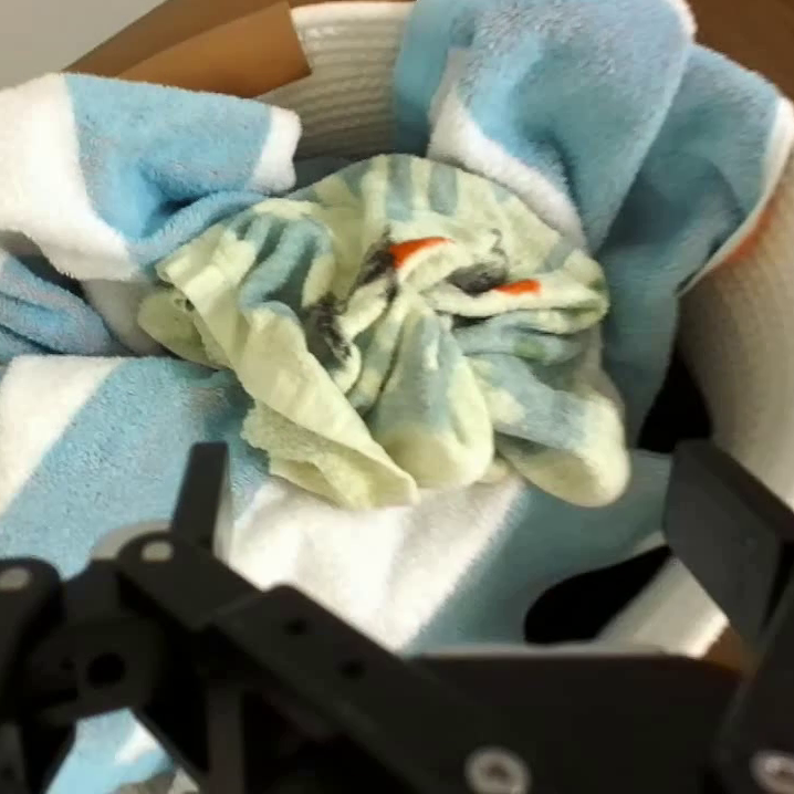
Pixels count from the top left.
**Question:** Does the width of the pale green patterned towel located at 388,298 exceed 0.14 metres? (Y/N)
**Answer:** Y.

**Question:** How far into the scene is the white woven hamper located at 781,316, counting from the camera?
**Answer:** 0.371 metres.

